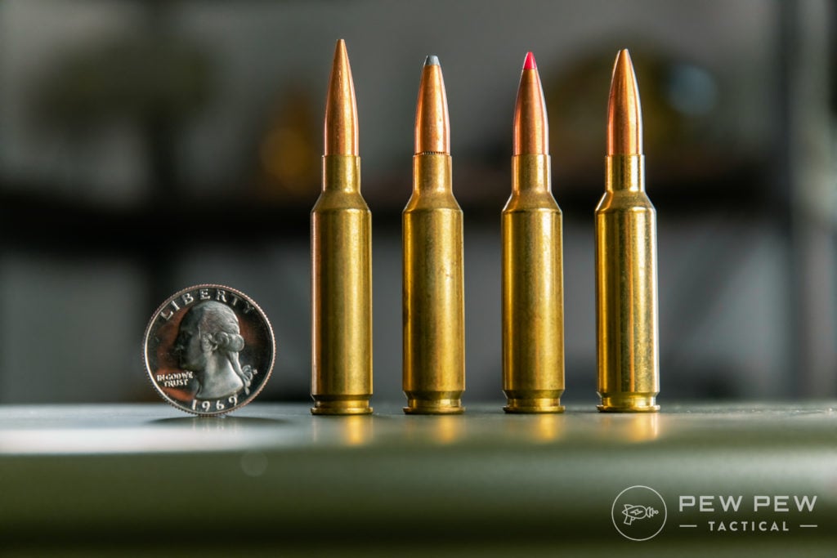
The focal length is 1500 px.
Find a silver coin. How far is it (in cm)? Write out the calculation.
Position in the image: (208, 350)
Edge pixels: (146, 370), (270, 328)
Size in pixels = √((270 − 146)² + (370 − 328)²) = 131 px
Physical size ≈ 2.4 cm
Distance from the camera = focal length × physical size / size in pixels = 1500 × 2.4 / 131 = 27.5 cm
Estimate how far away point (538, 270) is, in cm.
28.1
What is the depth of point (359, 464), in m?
0.23
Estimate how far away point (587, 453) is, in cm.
23.4
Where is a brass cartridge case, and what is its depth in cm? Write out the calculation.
Position in the image: (431, 291)
Edge pixels: (431, 153), (434, 412)
Size in pixels = √((434 − 431)² + (412 − 153)²) = 259 px
Physical size ≈ 4.8 cm
Distance from the camera = focal length × physical size / size in pixels = 1500 × 4.8 / 259 = 27.8 cm
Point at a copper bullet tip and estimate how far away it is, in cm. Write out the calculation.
Position in the image: (341, 107)
Edge pixels: (341, 38), (341, 154)
Size in pixels = 154 − 38 = 116 px
Physical size ≈ 2.2 cm
Distance from the camera = focal length × physical size / size in pixels = 1500 × 2.2 / 116 = 28.4 cm
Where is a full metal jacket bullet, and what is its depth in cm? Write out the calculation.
Position in the image: (342, 260)
Edge pixels: (339, 413), (342, 39)
Size in pixels = √((342 − 339)² + (413 − 39)²) = 374 px
Physical size ≈ 6.9 cm
Distance from the camera = focal length × physical size / size in pixels = 1500 × 6.9 / 374 = 27.7 cm
